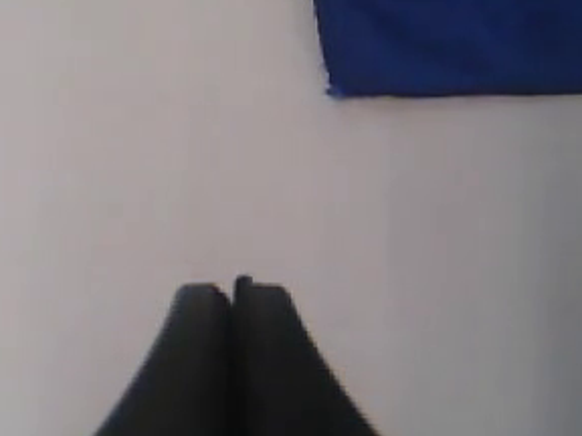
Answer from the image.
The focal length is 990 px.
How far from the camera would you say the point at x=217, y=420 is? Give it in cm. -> Approx. 8.9 centimeters
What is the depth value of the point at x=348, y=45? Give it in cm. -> Approx. 32.4 centimeters
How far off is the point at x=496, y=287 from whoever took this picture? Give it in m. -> Approx. 0.335 meters
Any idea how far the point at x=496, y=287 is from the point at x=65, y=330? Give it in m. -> Approx. 0.138 meters
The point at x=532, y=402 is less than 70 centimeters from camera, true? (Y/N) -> Y
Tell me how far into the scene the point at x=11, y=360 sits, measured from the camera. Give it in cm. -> Approx. 30.4 centimeters
